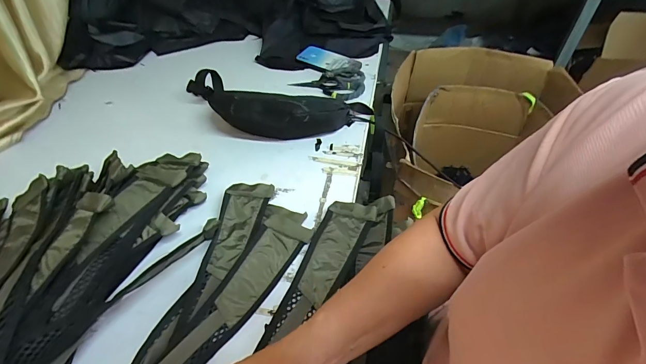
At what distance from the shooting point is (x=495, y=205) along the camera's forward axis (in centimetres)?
30.8

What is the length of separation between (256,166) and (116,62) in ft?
1.836

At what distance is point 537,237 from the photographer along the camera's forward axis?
0.237 metres

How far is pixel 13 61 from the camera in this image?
690mm

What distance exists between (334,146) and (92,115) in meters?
0.583

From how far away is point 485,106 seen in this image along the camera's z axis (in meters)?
1.241

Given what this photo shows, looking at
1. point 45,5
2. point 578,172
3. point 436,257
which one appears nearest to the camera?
point 578,172

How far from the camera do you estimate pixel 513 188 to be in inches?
11.29

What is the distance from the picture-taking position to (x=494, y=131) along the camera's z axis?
4.304 feet

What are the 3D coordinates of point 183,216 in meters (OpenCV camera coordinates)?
(-0.239, 0.060, 0.592)

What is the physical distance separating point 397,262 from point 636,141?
22.2 cm

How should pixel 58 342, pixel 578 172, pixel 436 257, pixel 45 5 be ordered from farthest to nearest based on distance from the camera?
pixel 45 5 → pixel 58 342 → pixel 436 257 → pixel 578 172

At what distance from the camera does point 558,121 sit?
10.28 inches

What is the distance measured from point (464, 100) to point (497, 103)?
0.117m

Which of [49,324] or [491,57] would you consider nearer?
[49,324]

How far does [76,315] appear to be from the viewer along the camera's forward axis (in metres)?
0.448

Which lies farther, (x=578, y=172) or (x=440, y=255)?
(x=440, y=255)

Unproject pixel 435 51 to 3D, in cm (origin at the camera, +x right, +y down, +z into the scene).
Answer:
(39.5, -45.6, 121.1)

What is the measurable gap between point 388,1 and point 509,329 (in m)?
1.272

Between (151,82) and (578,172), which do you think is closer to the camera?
(578,172)

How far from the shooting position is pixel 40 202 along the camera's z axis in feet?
1.742

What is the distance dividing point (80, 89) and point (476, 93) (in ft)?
3.885

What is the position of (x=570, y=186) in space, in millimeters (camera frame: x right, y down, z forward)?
(164, 3, 229)
